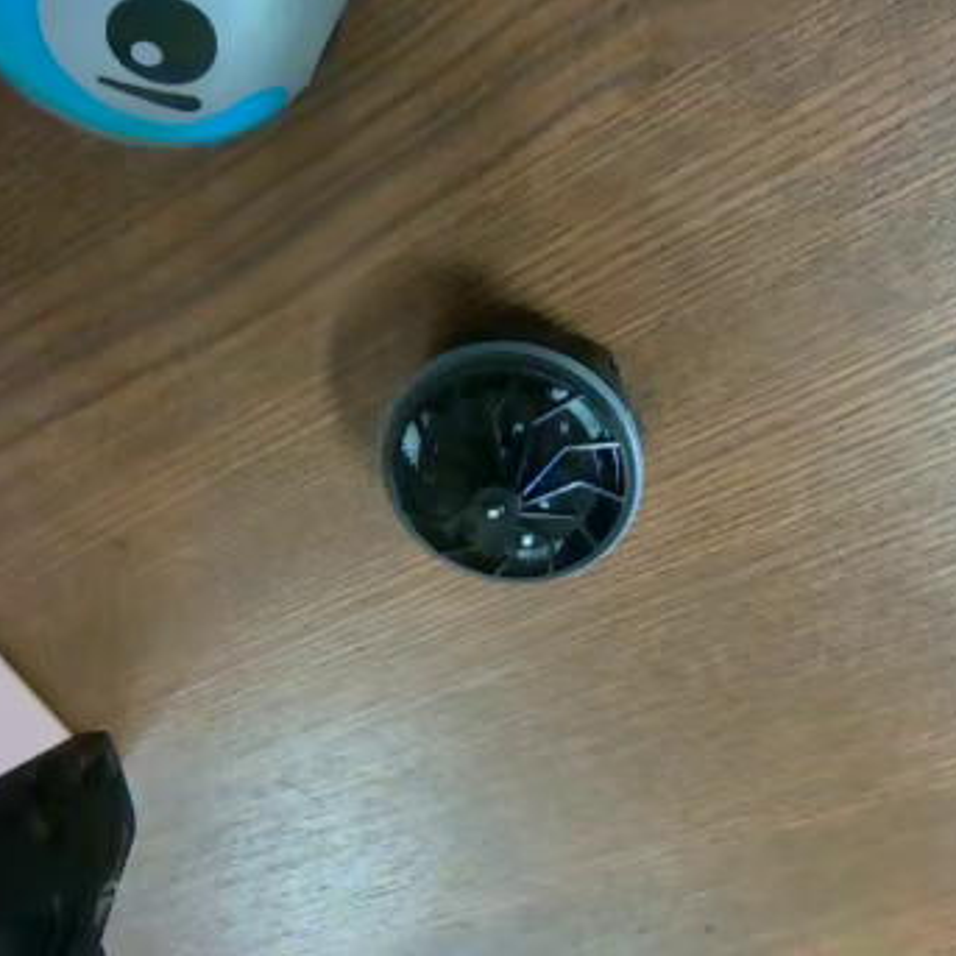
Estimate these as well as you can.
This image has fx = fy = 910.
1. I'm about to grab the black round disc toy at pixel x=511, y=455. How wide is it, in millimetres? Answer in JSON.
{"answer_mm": 51}
